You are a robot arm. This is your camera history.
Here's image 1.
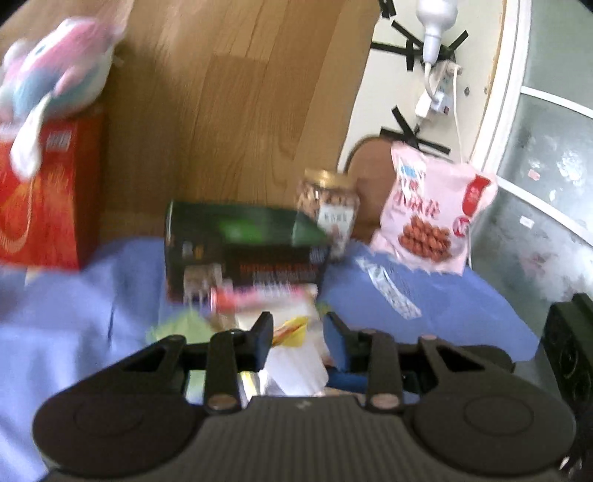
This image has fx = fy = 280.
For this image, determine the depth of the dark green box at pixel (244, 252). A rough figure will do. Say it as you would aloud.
twenty-nine centimetres
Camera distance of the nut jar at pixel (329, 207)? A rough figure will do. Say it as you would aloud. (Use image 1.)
forty-two centimetres
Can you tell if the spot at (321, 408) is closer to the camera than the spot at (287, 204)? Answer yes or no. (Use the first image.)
yes
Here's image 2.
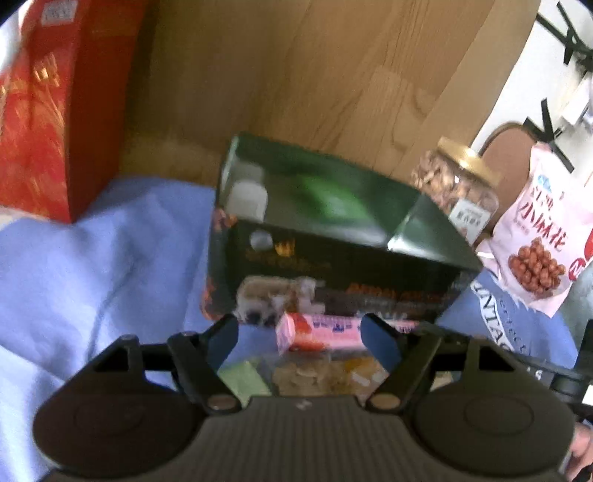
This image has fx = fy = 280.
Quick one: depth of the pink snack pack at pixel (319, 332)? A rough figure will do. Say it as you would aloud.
seventeen centimetres
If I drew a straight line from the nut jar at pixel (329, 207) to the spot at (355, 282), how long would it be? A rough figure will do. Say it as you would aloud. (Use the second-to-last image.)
twelve centimetres
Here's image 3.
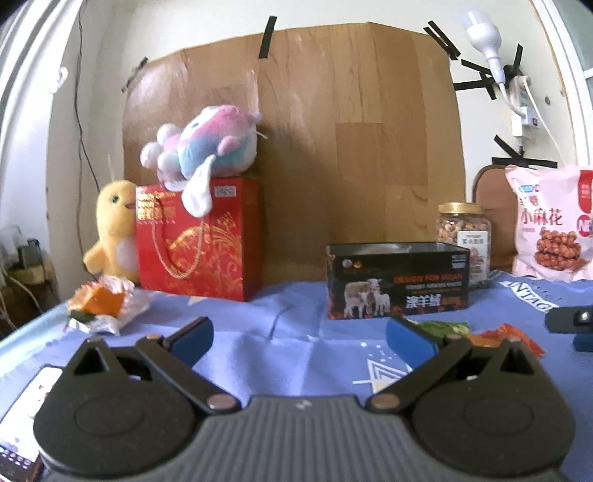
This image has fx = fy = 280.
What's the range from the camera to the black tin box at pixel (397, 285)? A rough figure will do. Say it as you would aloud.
thirty-three centimetres
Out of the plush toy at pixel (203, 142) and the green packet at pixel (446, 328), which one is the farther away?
the plush toy
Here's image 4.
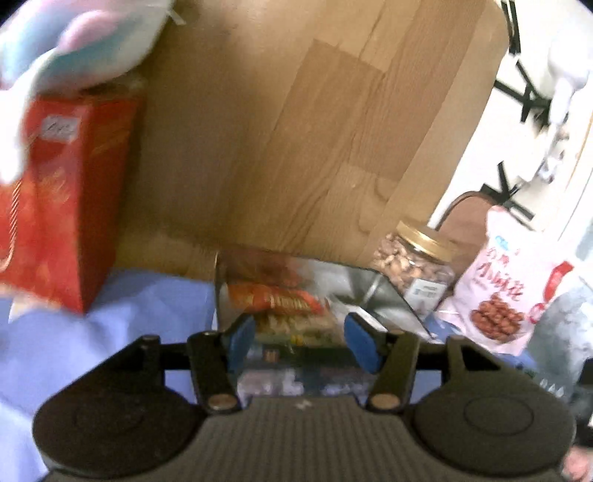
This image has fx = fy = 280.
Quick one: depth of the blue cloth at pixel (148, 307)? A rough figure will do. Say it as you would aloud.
twenty-four centimetres
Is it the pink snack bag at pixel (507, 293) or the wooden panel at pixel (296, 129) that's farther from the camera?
the pink snack bag
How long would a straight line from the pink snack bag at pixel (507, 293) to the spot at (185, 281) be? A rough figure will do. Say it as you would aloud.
forty-seven centimetres
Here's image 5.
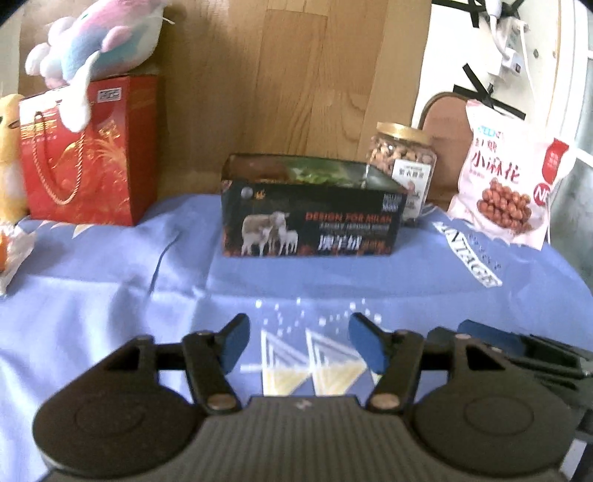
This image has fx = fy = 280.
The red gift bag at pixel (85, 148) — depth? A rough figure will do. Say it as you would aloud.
twenty-four centimetres
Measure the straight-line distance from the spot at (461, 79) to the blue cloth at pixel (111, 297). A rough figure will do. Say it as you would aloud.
fifty-nine centimetres
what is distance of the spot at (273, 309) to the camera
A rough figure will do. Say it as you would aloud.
twenty-three centimetres
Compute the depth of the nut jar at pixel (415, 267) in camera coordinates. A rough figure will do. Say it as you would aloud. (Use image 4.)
thirty-one centimetres
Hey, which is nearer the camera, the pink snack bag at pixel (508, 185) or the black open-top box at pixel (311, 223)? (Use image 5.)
the black open-top box
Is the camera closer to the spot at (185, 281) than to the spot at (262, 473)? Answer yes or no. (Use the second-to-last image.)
no
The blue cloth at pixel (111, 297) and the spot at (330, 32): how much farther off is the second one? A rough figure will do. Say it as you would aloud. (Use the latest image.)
eleven centimetres
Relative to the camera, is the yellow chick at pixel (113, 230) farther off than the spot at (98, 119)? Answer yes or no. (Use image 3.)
no
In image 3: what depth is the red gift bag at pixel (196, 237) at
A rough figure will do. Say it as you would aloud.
forty centimetres
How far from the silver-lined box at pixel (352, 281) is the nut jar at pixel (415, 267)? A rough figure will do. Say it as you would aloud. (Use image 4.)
eight centimetres
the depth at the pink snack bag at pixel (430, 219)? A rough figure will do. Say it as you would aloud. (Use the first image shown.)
forty-eight centimetres
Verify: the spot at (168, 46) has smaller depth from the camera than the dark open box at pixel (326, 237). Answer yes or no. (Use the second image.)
no
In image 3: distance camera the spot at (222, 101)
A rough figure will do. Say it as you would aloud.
forty-eight centimetres
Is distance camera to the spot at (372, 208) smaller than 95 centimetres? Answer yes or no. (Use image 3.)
yes
